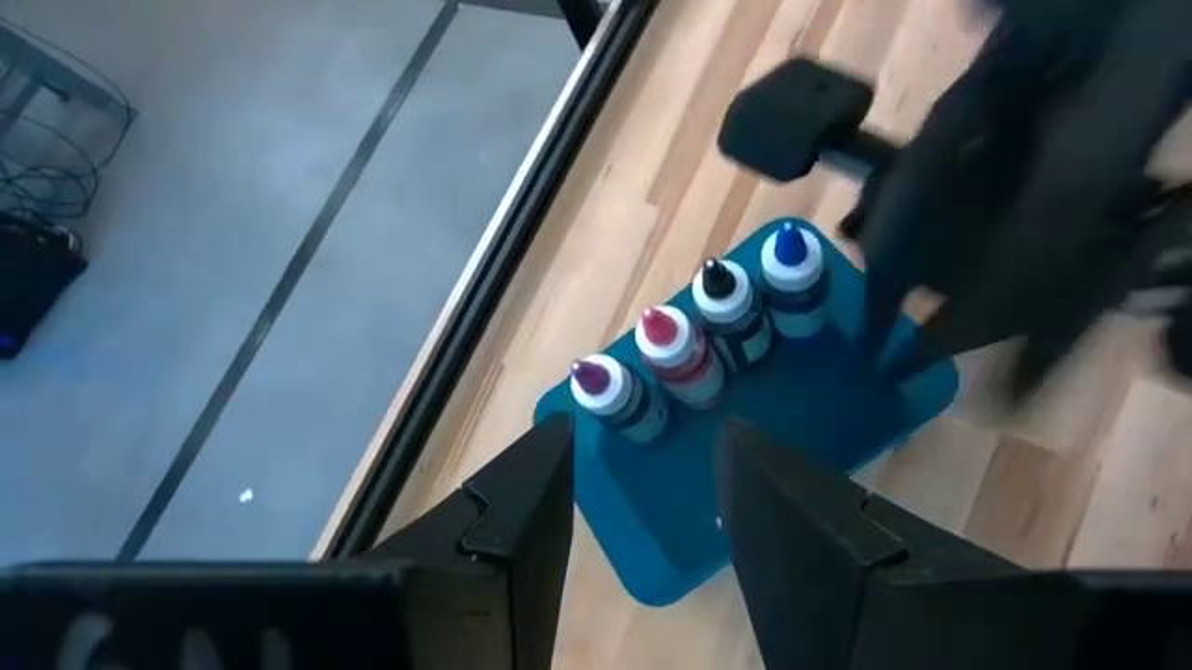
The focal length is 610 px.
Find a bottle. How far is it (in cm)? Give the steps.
Position in the image: (615, 393)
Edges: (601, 419), (636, 373)
Size in pixels = sqrt((636 - 601)**2 + (419 - 373)**2) = 58 px
True size ~ 2.9 cm
Depth = focal length * true size / size in pixels = 610 * 2.9 / 58 = 30.5 cm
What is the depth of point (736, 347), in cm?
33.0
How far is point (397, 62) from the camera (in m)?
2.024
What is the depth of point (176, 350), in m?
1.901
